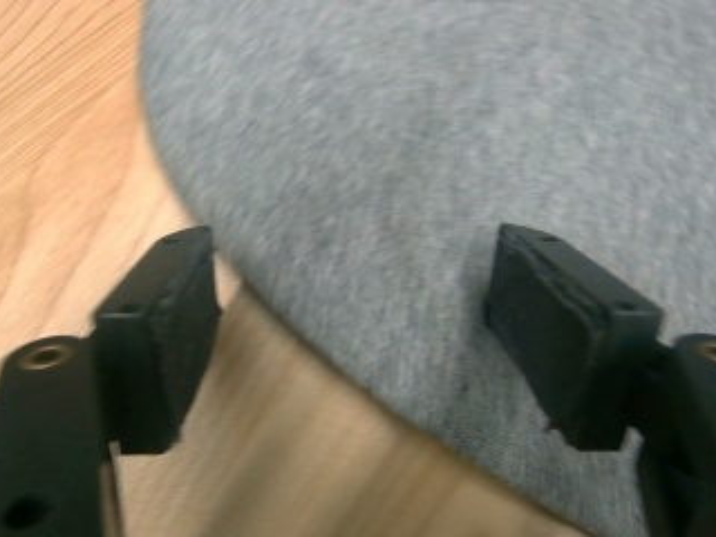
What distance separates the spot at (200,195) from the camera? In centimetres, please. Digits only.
11.6
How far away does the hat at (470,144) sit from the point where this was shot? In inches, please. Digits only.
4.4
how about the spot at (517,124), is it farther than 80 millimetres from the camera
yes
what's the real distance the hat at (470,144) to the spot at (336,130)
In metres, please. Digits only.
0.033
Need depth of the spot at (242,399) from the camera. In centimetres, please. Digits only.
10.1
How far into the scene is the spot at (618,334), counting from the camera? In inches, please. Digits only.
2.8
